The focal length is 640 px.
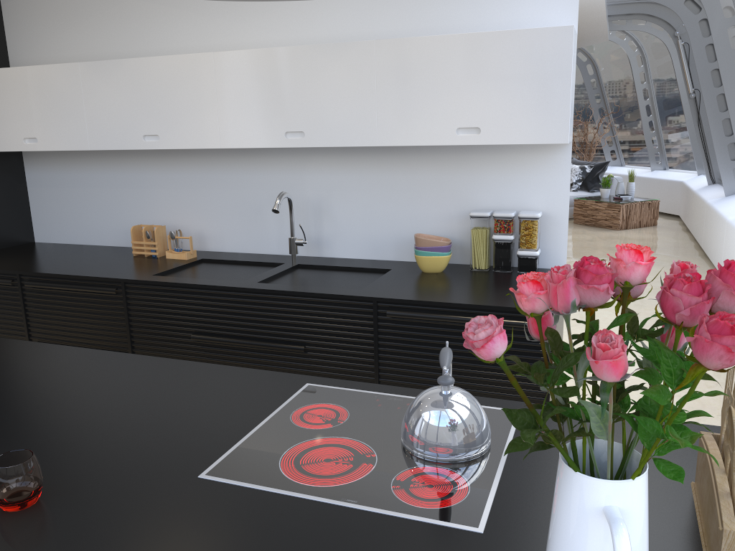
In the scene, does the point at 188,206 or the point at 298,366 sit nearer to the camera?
the point at 298,366

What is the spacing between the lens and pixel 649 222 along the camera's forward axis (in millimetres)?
9998

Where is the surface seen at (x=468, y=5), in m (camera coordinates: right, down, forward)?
(0.52, -1.39, 3.27)

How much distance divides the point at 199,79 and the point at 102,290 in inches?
50.2

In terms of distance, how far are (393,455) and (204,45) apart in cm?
314

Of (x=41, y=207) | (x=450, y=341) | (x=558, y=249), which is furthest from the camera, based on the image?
(x=41, y=207)

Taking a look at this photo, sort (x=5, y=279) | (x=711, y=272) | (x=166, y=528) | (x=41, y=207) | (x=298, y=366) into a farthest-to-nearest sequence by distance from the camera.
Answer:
(x=41, y=207), (x=5, y=279), (x=298, y=366), (x=166, y=528), (x=711, y=272)

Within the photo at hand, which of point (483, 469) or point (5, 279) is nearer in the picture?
point (483, 469)

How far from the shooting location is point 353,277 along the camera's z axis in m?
3.40

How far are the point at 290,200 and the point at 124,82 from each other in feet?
3.93

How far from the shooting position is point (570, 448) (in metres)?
0.96

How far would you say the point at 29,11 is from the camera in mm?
4240

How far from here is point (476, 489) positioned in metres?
1.35

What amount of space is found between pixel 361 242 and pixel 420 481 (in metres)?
2.47

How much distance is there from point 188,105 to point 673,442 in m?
3.31

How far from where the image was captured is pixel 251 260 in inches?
151

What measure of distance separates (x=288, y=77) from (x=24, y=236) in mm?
2528

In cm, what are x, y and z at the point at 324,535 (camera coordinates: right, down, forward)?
(-8, 50, 121)

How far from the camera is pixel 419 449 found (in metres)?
1.49

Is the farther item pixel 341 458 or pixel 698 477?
pixel 341 458

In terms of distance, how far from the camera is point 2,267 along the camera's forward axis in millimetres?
3768

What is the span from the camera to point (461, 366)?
286 cm

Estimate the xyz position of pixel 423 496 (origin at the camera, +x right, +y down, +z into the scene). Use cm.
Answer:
(12, 46, 133)
